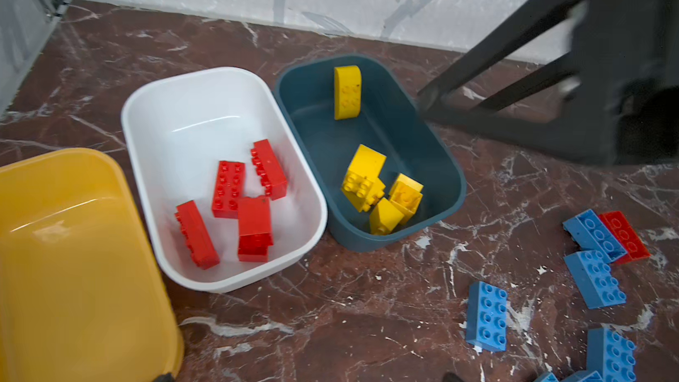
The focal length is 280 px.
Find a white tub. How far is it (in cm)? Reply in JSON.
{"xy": [211, 97], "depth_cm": 35.7}
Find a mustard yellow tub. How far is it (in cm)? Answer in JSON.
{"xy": [38, 287], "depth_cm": 27.9}
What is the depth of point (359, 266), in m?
0.330
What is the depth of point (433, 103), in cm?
14.4
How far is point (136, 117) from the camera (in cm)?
30.9
